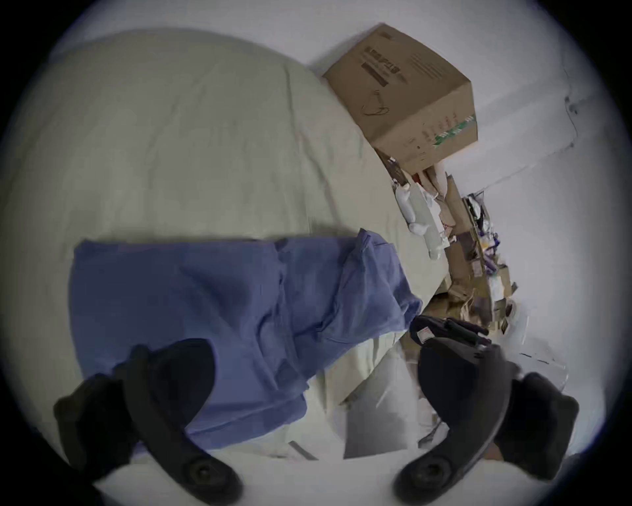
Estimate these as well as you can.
### Report the depth value at the surface at x=211, y=184. I need it in inches.
6.9in.

### Looking at this photo, would you say the surface at x=211, y=130 is nearer to the camera than the surface at x=452, y=205? True or false?
True.

### Which of the surface at x=375, y=311 or the surface at x=261, y=99 is the shorter distance from the camera?
The surface at x=375, y=311.

### Tell me how far into the scene the surface at x=230, y=229 sits, measured from the camera. I need it in inches.
6.9in.

